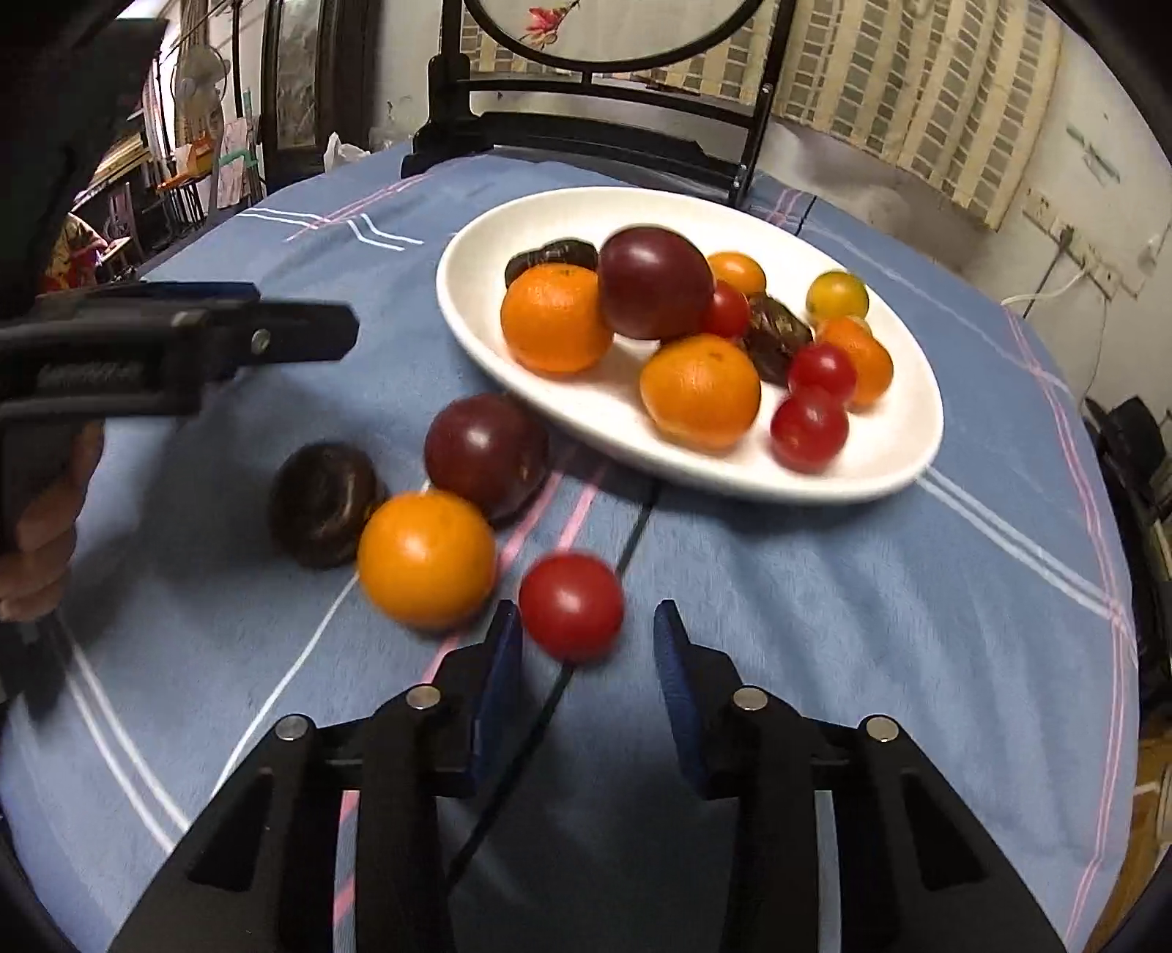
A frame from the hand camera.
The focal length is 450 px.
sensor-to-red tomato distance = 10.7cm
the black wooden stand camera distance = 33.9cm
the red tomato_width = 2.7cm
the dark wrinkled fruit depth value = 11.8cm
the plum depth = 11.9cm
